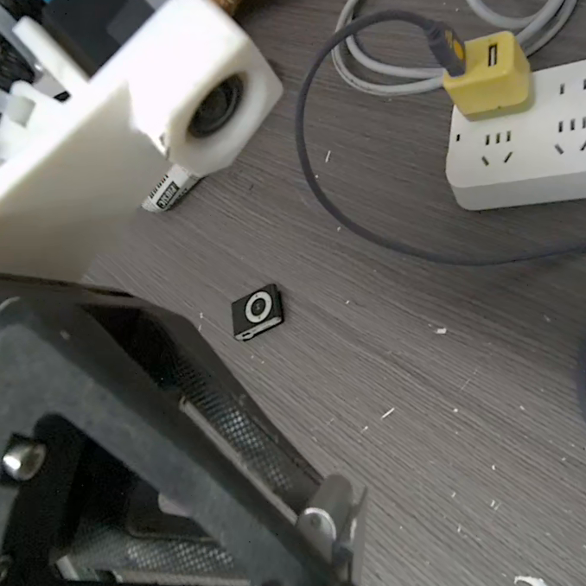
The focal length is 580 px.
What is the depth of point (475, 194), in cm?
35.6
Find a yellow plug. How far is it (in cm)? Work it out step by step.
Position in the image: (496, 85)
Opposite edges: (444, 88), (529, 66)
Size in the image = √((529 − 444)² + (88 − 66)²) = 88 px
Real size ≈ 4.6 cm
Depth = focal length × real size / size in the image = 580 × 4.6 / 88 = 30.3 cm
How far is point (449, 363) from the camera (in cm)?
34.5
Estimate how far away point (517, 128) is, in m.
0.34
